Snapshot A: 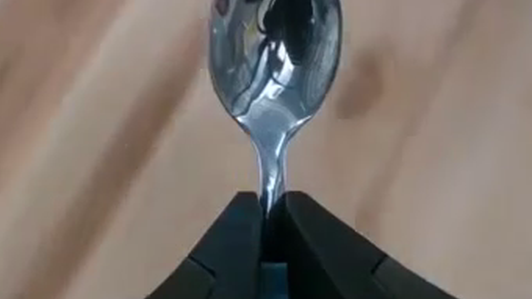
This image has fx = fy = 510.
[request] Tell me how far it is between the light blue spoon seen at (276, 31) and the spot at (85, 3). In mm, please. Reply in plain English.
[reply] ~128 millimetres
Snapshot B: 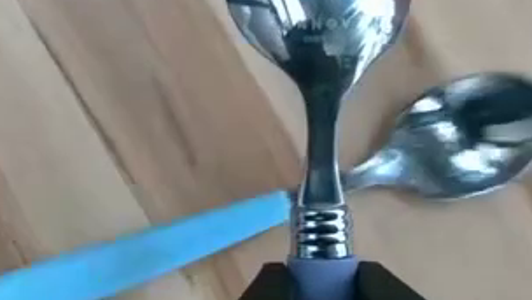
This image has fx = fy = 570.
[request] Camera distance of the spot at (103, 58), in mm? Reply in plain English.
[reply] That's 157 millimetres.
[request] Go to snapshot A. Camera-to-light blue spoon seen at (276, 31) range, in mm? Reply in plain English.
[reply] It's roughly 101 millimetres from the lens.
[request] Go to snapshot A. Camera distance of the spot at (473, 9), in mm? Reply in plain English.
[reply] 233 millimetres or so.
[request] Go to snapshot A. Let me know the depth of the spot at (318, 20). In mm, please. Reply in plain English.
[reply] 103 millimetres, roughly.
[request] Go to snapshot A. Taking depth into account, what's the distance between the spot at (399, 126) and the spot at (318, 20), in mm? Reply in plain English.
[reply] It comes to 130 millimetres.
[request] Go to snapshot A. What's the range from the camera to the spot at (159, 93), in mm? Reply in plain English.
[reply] Around 203 millimetres.
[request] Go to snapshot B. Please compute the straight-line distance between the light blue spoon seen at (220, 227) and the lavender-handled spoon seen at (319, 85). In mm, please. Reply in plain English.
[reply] About 60 millimetres apart.
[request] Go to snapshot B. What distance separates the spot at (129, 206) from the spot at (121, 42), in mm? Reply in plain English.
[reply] I get 45 millimetres.
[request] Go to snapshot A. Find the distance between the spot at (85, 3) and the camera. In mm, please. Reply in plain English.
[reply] 199 millimetres, roughly.
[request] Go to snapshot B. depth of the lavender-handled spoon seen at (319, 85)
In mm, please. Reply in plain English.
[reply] Depth: 100 millimetres.
